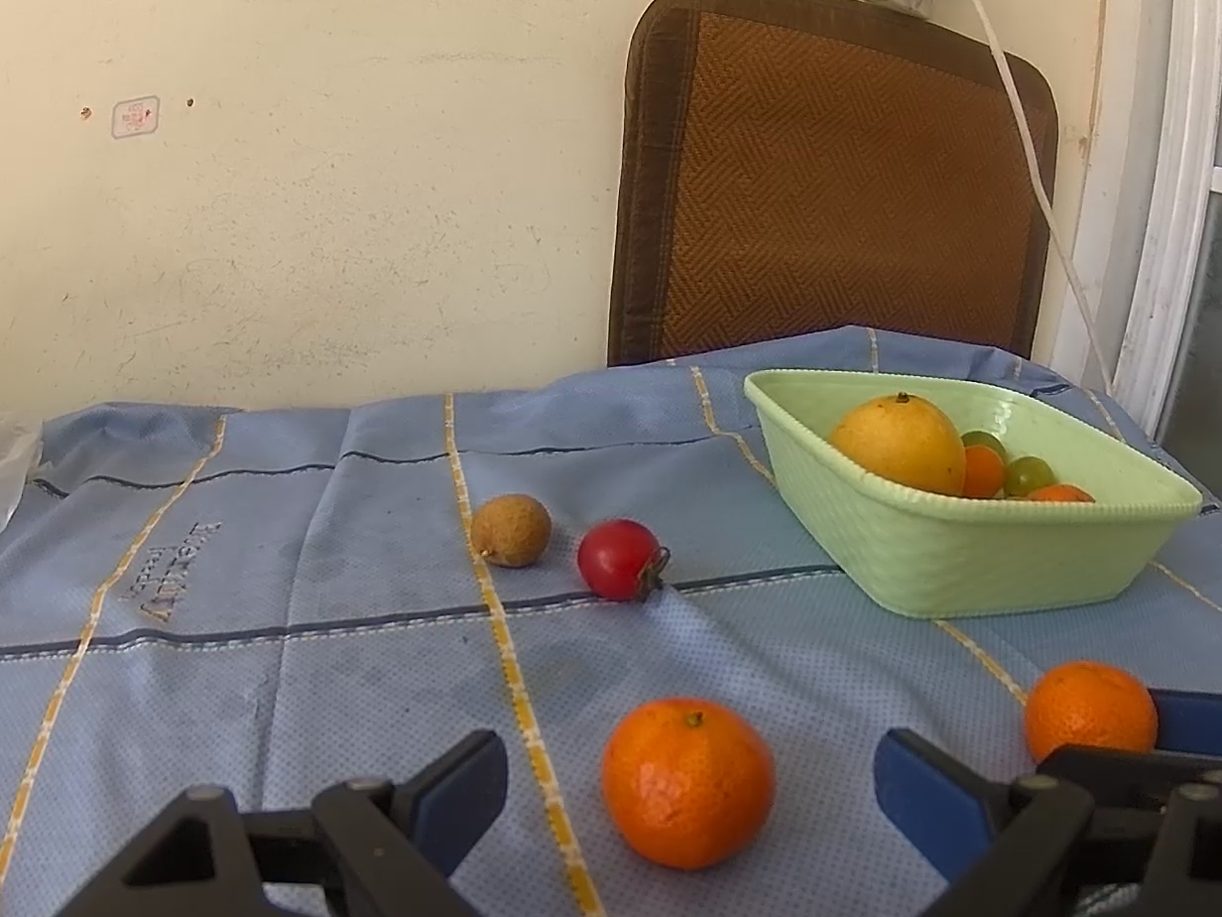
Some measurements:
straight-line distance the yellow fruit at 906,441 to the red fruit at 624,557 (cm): 12.9
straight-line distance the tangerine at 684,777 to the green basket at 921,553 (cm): 12.8
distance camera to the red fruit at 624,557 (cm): 24.3
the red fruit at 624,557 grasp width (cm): 2.7
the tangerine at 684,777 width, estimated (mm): 37
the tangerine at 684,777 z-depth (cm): 14.6
